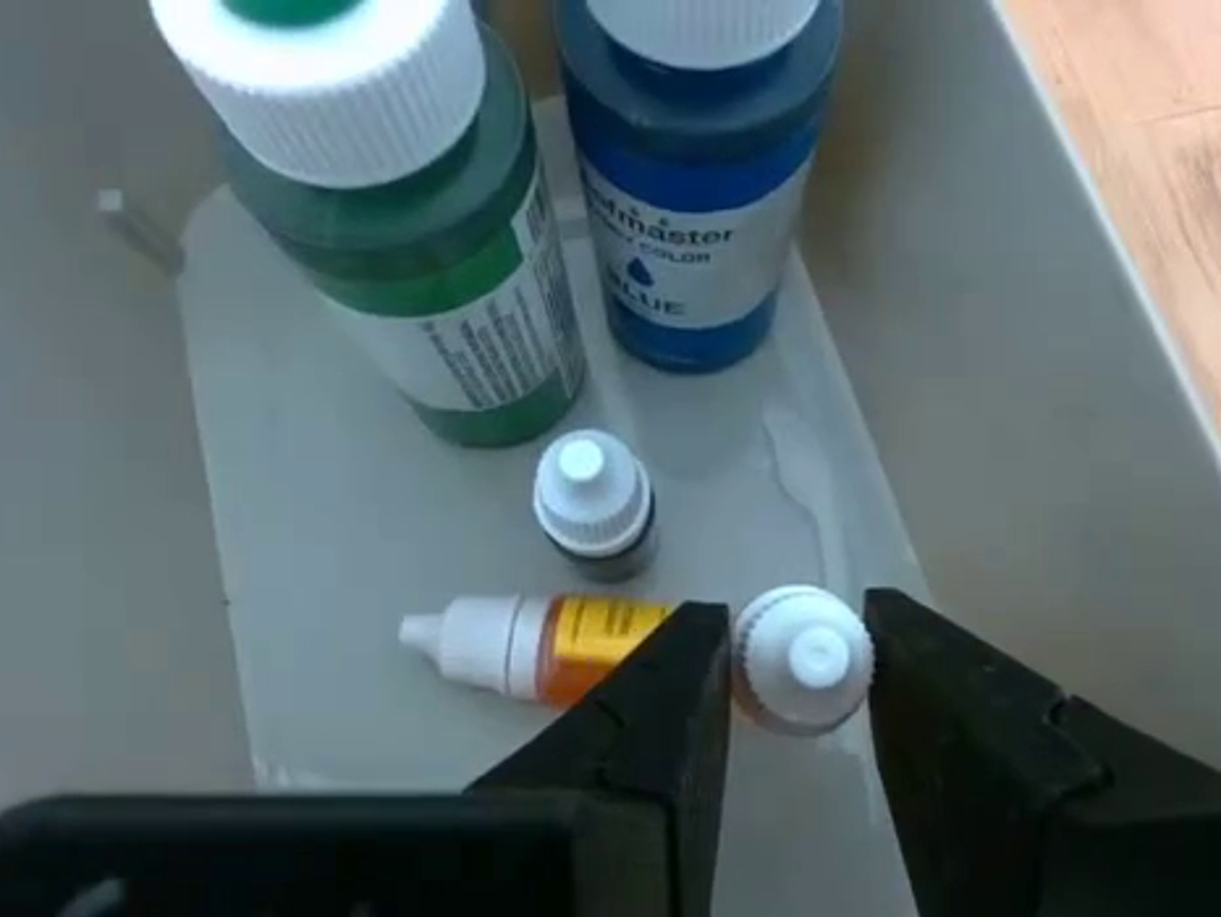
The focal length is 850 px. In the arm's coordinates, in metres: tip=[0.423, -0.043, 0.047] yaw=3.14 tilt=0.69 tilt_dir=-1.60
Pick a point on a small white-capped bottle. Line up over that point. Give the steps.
Small white-capped bottle: pixel (800, 656)
Going straight down, the gripper lands at: (799, 619)
Gap right in the image: about -0.002 m
Gap up in the image: about -0.006 m
Image right, in the arm's axes = (cos(yaw), sin(yaw)) = (cos(3.14), sin(3.14)) = (-1.000, 0.002)
Image up, in the arm's axes = (-sin(yaw), cos(yaw)) = (-0.002, -1.000)
Move = gap right * image right + gap up * image up = -0.002 * (-1.000, 0.002) + (-0.006) * (-0.002, -1.000) = (0.002, 0.006) m
Goal = tip + move = (0.423, -0.043) + (0.002, 0.006) = (0.425, -0.037) m
Distance to move = sqrt(0.002^2 + 0.006^2) = 0.006 m
Lined up to begin with (within 0.02 m)? 0.006 < 0.02, so yes
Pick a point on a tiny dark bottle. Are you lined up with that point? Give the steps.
Tiny dark bottle: pixel (590, 499)
Going straight down, the gripper lands at: (799, 619)
Gap right in the image: about -0.029 m
Gap up in the image: about 0.018 m
Image right, in the arm's axes = (cos(yaw), sin(yaw)) = (cos(3.14), sin(3.14)) = (-1.000, 0.002)
Image up, in the arm's axes = (-sin(yaw), cos(yaw)) = (-0.002, -1.000)
Move = gap right * image right + gap up * image up = -0.029 * (-1.000, 0.002) + 0.018 * (-0.002, -1.000) = (0.029, -0.018) m
Goal = tip + move = (0.423, -0.043) + (0.029, -0.018) = (0.452, -0.061) m
Distance to move = sqrt(0.029^2 + (-0.018)^2) = 0.034 m
Lined up (within 0.02 m)? 0.034 >= 0.02, so no
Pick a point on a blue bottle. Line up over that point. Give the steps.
Blue bottle: pixel (693, 158)
Going straight down, the gripper lands at: (799, 619)
Gap right in the image: about -0.015 m
Gap up in the image: about 0.051 m
Image right, in the arm's axes = (cos(yaw), sin(yaw)) = (cos(3.14), sin(3.14)) = (-1.000, 0.002)
Image up, in the arm's axes = (-sin(yaw), cos(yaw)) = (-0.002, -1.000)
Move = gap right * image right + gap up * image up = -0.015 * (-1.000, 0.002) + 0.051 * (-0.002, -1.000) = (0.015, -0.051) m
Goal = tip + move = (0.423, -0.043) + (0.015, -0.051) = (0.438, -0.094) m
Distance to move = sqrt(0.015^2 + (-0.051)^2) = 0.053 m
Lined up to begin with (within 0.02 m)? 0.053 >= 0.02, so no
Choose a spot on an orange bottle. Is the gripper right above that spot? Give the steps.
Orange bottle: pixel (530, 645)
Going straight down, the gripper lands at: (799, 619)
Gap right in the image: about -0.041 m
Gap up in the image: about 0.001 m
Image right, in the arm's axes = (cos(yaw), sin(yaw)) = (cos(3.14), sin(3.14)) = (-1.000, 0.002)
Image up, in the arm's axes = (-sin(yaw), cos(yaw)) = (-0.002, -1.000)
Move = gap right * image right + gap up * image up = -0.041 * (-1.000, 0.002) + 0.001 * (-0.002, -1.000) = (0.041, -0.001) m
Goal = tip + move = (0.423, -0.043) + (0.041, -0.001) = (0.464, -0.044) m
Distance to move = sqrt(0.041^2 + (-0.001)^2) = 0.041 m
Lined up (within 0.02 m)? 0.041 >= 0.02, so no
